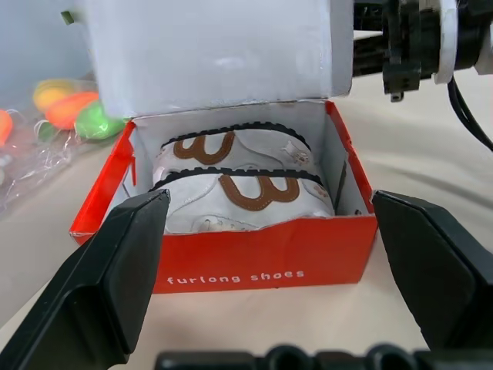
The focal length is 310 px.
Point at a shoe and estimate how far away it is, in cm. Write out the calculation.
Location: (257, 146)
Endpoints: (158, 155), (309, 147)
Size in the image = √((309 − 158)² + (155 − 147)²) = 151 px
Actual size ≈ 13.3 cm
Depth = focal length × actual size ÷ size in the image = 310 × 13.3 ÷ 151 = 27.3 cm
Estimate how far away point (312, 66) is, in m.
0.232
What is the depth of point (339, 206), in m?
0.245
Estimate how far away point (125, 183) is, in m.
0.242
